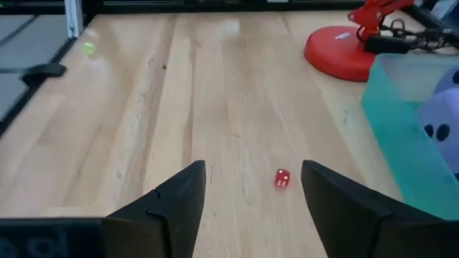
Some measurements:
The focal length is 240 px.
Which vertical adjustment, up or down in the camera picture, aims the jaws straight at the die at (282, 174)?
A: down
B: up
A
The die at (282, 174): left or right of the hand?
A: right
B: left
A
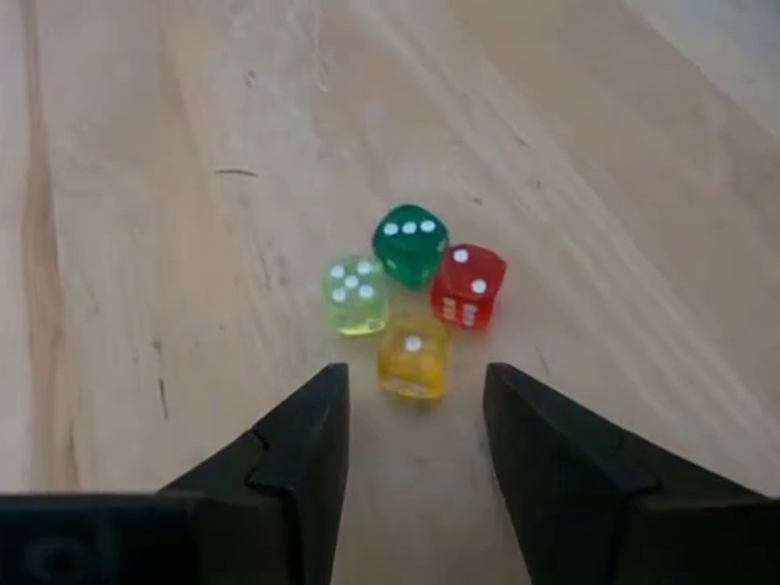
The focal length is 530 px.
Which vertical adjustment, up or down in the camera picture, aims the jaws straight at the die at (411, 236)?
A: up
B: down
A
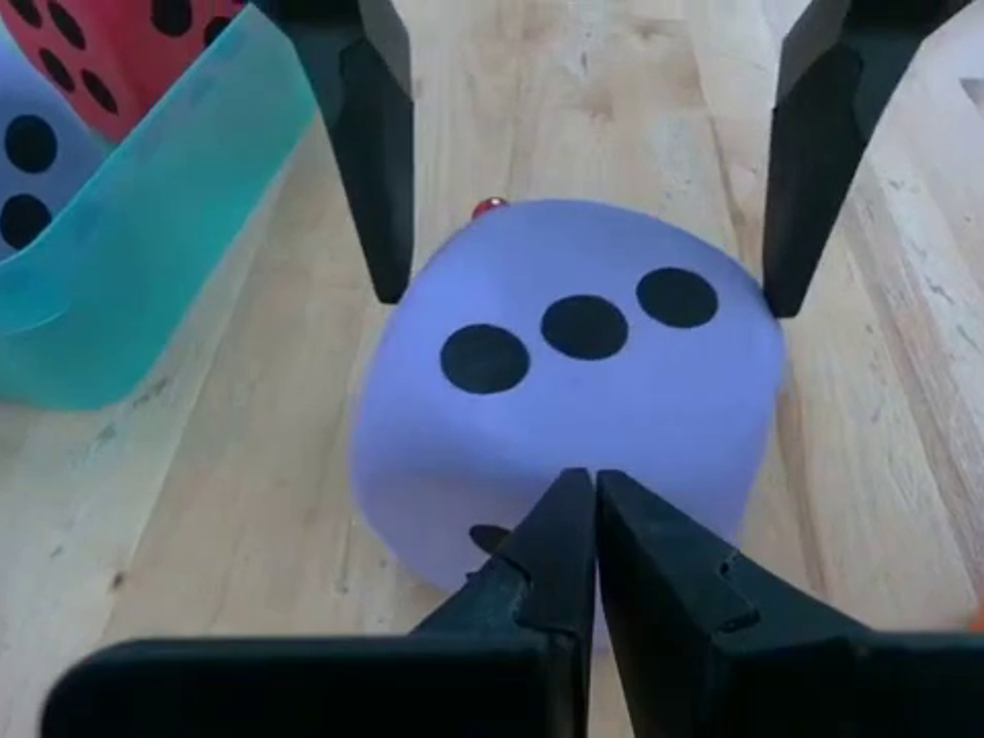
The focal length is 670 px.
Which vertical adjustment, up or down in the camera picture, aims the jaws straight at the red die?
A: up
B: down
A
